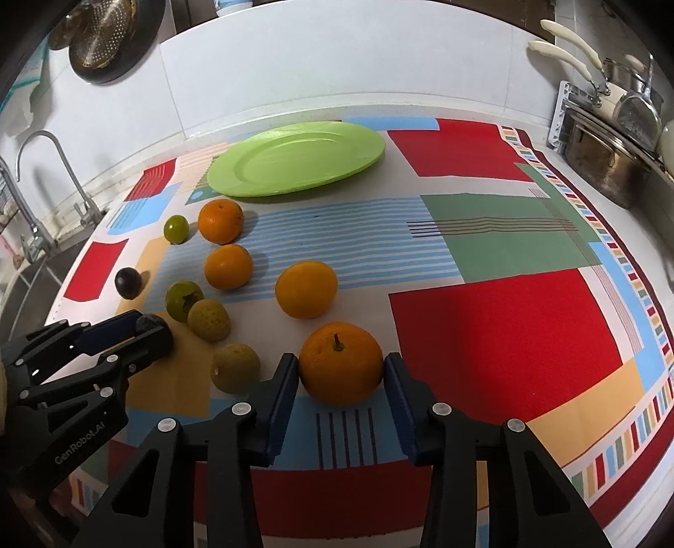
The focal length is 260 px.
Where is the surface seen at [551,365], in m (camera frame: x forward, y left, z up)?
(0.119, -0.133, -0.047)

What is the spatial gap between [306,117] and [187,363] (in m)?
0.375

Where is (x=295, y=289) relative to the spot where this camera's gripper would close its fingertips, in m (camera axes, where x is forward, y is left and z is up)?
(0.009, 0.025, 0.037)

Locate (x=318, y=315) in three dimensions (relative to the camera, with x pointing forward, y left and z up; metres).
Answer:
(0.148, 0.013, -0.015)

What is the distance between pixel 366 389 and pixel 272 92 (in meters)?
0.421

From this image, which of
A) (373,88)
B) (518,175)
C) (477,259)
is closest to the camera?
(477,259)

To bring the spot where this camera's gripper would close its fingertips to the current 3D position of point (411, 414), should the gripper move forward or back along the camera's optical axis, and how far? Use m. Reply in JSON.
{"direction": "back", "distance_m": 0.053}

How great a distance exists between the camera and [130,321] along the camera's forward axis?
13.3 cm

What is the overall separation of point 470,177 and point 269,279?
0.241 m

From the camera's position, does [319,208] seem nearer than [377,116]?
Yes

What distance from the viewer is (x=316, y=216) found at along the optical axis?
0.216 metres

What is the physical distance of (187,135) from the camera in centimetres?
33.3

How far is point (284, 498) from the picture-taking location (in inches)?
3.68

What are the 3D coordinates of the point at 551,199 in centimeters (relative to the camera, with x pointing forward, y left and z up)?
(22.6, -25.9, 11.1)

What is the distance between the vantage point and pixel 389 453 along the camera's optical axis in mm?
106

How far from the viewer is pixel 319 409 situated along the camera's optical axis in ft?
0.400

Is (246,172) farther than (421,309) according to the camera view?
Yes

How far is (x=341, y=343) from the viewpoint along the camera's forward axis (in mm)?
107

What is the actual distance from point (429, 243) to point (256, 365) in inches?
5.79

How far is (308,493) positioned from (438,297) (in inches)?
5.34

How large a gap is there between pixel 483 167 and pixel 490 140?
12.1 centimetres

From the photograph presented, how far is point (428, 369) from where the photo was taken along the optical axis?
13.0 cm

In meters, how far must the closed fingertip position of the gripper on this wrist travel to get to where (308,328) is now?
0.033

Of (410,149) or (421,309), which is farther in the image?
(410,149)

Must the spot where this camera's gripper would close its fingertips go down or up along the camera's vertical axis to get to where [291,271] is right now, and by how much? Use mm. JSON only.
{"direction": "up", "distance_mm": 47}

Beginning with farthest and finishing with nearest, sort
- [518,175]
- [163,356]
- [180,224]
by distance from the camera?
[518,175]
[180,224]
[163,356]

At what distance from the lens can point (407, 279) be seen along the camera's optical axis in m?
0.168
